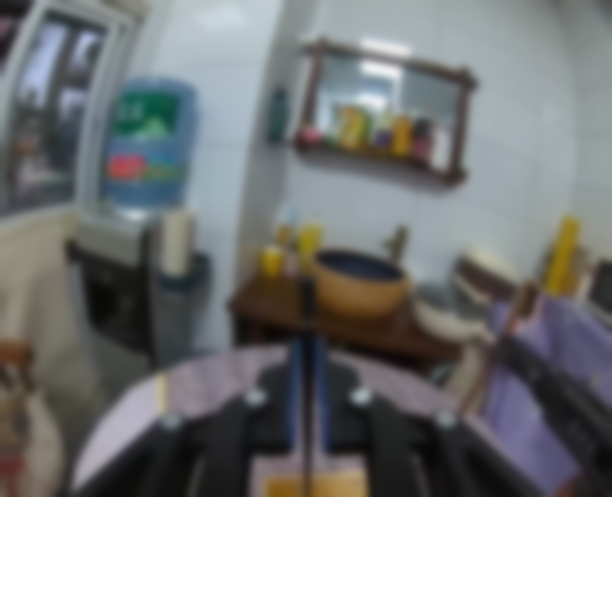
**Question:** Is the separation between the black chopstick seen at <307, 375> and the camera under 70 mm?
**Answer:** No.

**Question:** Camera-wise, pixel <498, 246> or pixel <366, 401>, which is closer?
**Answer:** Pixel <366, 401>.

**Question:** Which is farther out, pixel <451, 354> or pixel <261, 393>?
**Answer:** Pixel <451, 354>.

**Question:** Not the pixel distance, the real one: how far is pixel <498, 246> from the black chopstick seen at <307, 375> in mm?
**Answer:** 1306 mm.

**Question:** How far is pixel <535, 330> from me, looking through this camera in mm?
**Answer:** 752 mm.

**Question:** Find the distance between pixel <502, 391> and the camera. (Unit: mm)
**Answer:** 607 mm.

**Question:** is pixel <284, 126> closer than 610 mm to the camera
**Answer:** No.

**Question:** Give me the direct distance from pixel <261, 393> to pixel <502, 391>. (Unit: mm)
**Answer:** 919 mm.

